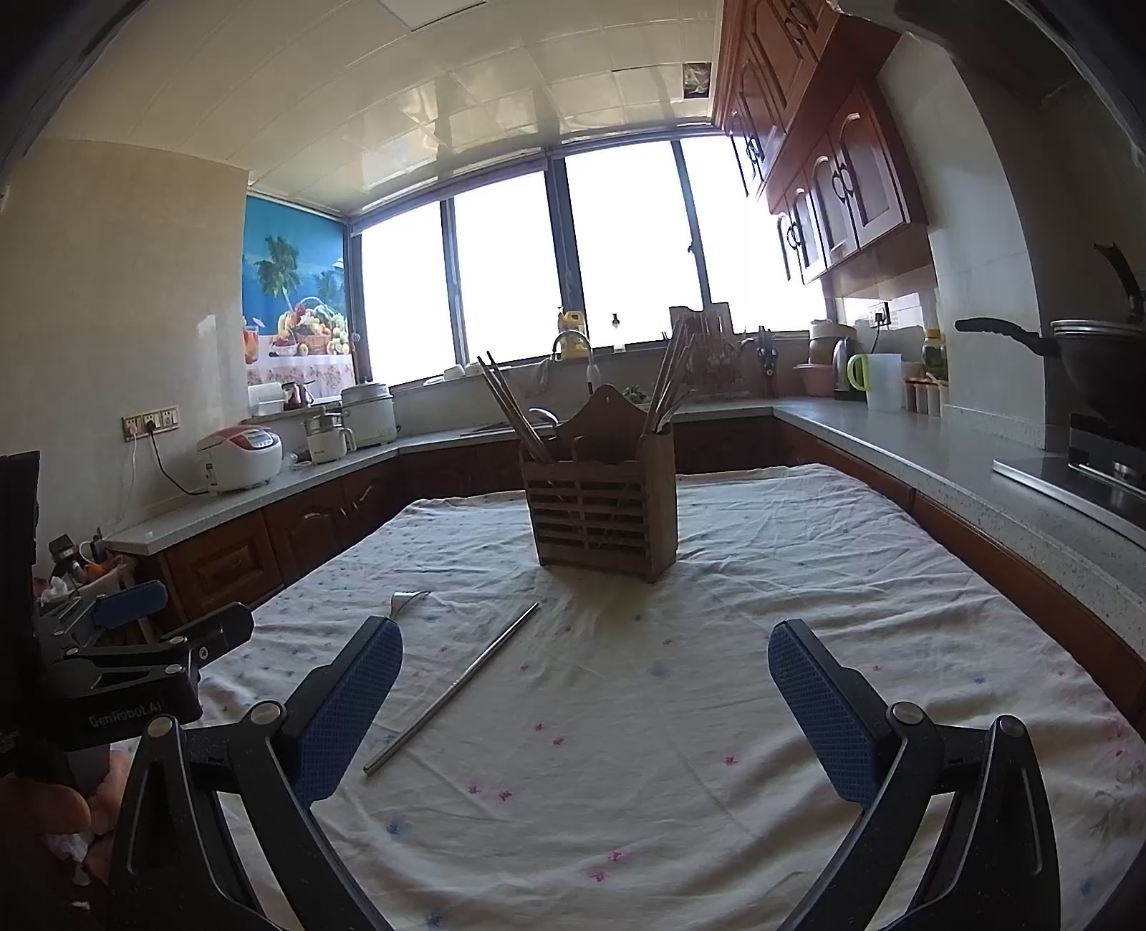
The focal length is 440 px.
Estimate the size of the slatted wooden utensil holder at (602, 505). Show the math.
Physical span ≈ 18.7 cm
Edge pixels: (595, 392), (601, 569)
Span in the image = sqrt((601 - 595)^2 + (569 - 392)^2) = 177 px
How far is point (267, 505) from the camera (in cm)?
102.0
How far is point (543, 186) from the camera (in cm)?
195.7
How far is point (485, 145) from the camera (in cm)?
177.4
